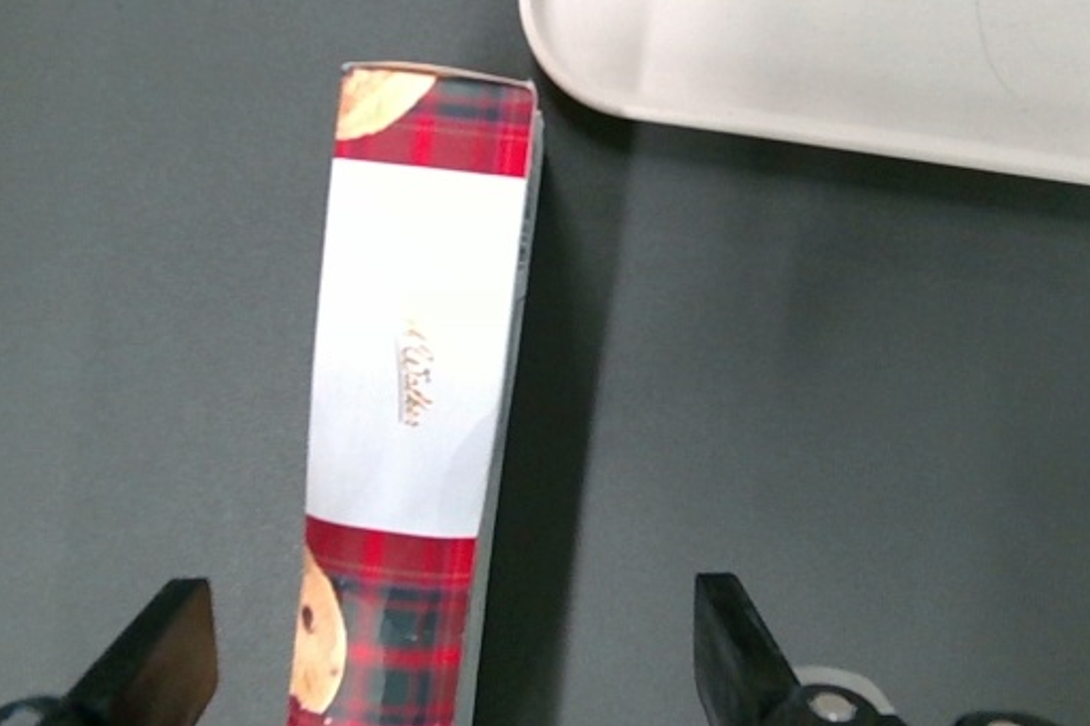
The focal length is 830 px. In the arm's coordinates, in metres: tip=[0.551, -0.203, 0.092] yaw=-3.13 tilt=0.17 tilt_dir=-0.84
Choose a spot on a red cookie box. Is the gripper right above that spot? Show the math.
Red cookie box: at (403, 473)
Where the gripper would land: (448, 575)
Gap right in the image ~ -0.009 m
Gap up in the image ~ 0.020 m
Image right, in the arm's axes = (cos(yaw), sin(yaw)) = (cos(-3.13), sin(-3.13)) = (-1.000, -0.012)
Image up, in the arm's axes = (-sin(yaw), cos(yaw)) = (0.012, -1.000)
Move = gap right * image right + gap up * image up = -0.009 * (-1.000, -0.012) + 0.020 * (0.012, -1.000) = (0.009, -0.020) m
New position = tip + move = (0.551, -0.203) + (0.009, -0.020) = (0.560, -0.223) m
Length of the move = sqrt(0.009**2 + (-0.020)**2) = 0.022 m
Lined up (within 0.02 m)? 0.022 >= 0.02, so no
